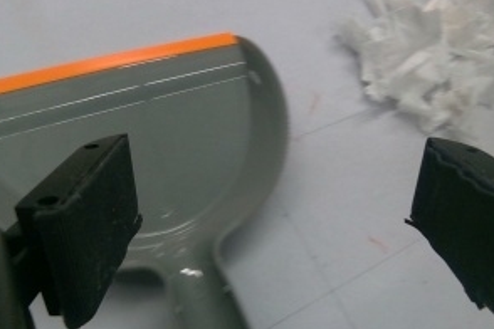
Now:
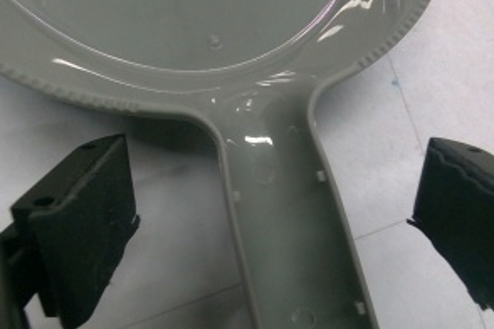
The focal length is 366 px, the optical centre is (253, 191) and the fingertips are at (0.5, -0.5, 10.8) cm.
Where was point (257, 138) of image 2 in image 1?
[191, 270]
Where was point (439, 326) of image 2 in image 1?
out of view
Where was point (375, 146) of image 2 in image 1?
[279, 259]
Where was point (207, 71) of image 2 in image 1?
[156, 233]
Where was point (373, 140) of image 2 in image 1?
[277, 254]
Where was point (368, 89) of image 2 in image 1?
[268, 223]
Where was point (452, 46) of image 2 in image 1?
[319, 184]
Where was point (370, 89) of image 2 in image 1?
[269, 222]
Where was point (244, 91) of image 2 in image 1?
[179, 243]
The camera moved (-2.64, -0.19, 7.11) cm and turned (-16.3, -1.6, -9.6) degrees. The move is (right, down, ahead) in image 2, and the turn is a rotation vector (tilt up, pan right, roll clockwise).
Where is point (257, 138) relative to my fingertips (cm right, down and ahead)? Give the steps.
Same point in image 1: (191, 270)
Lens distortion: small
Without the rotation = (191, 270) rotated by (16.3, 1.6, 9.6) degrees = (199, 155)
Shift in x = 199 − 257 = -58 px
Pixels from centre = 199 − 253 = -54 px
Depth = (focal length × move right − pixels from centre × move ahead) ÷ shift = (366 × (-2.64) − (-54) × 7.11) ÷ (-58) = (-966.24 − (-383.94)) ÷ (-58) = -582.3 ÷ (-58) = 10.0 cm
Right of the camera = (x − centre x) × depth ÷ focal length = (257 − 253) × 10.0 ÷ 366 = 0.1 cm
Down from the camera = (y − centre y) × depth ÷ focal length = (138 − 191) × 10.0 ÷ 366 = -1.4 cm
Offset = (right, down, depth) − fingertips = (0.1, -1.4, 10.0) − (0.5, -0.5, 10.8) = (-0.4, -0.9, -0.8) cm
Between the fingers? maybe
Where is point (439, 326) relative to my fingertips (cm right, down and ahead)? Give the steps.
Same point in image 1: out of view, so can't triangulate
Depth ≈ 13.0 cm
Right of the camera = (x − centre x) × depth ÷ focal length = (439 − 253) × 13.0 ÷ 366 = 6.6 cm
Down from the camera = (y − centre y) × depth ÷ focal length = (326 − 191) × 13.0 ÷ 366 = 4.8 cm
Offset = (right, down, depth) − fingertips = (6.6, 4.8, 13.0) − (0.5, -0.5, 10.8) = (6.1, 5.3, 2.2) cm
Between the fingers? no
